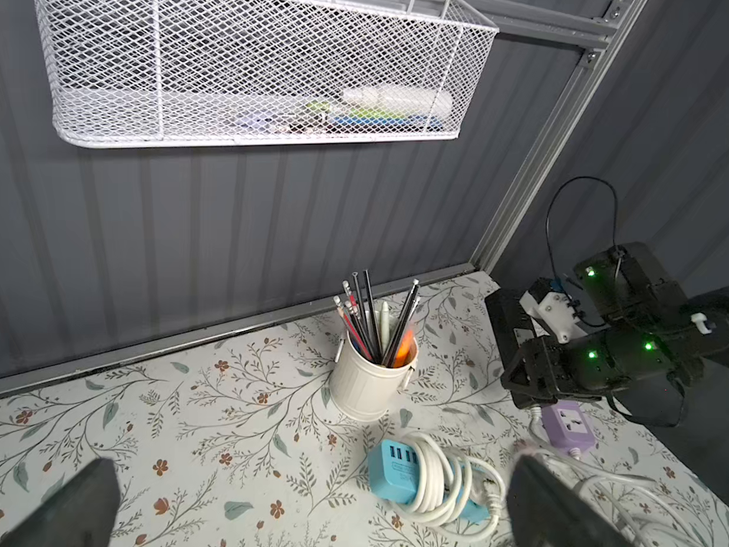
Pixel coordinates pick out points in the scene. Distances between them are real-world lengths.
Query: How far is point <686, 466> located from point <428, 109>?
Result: 699 mm
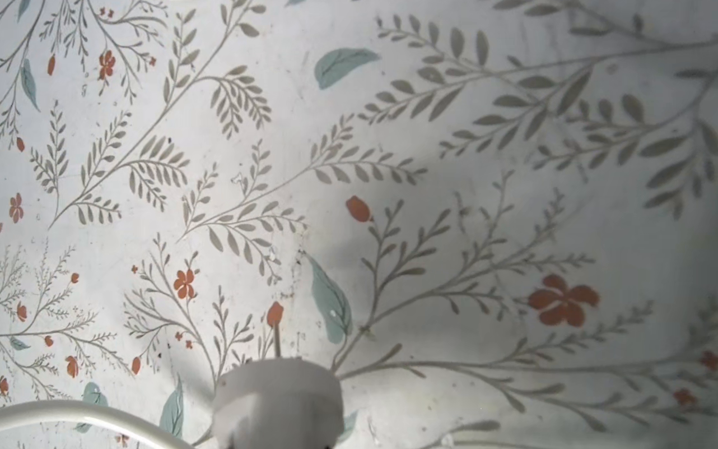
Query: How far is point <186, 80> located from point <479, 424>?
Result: 166 mm
